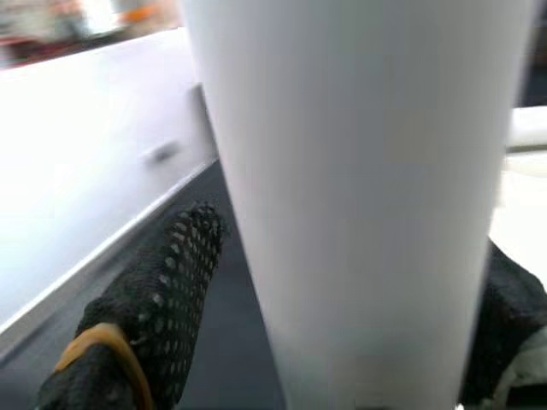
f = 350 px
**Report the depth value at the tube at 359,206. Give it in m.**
Close to 0.043 meters.

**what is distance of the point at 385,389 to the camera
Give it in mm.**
Close to 55 millimeters.

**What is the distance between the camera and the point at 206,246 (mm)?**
Maybe 80 millimeters.

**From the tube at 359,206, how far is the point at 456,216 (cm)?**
It comes to 1.3 centimeters.

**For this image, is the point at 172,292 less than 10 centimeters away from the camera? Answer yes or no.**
yes

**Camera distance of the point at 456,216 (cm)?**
4.5 centimeters from the camera.

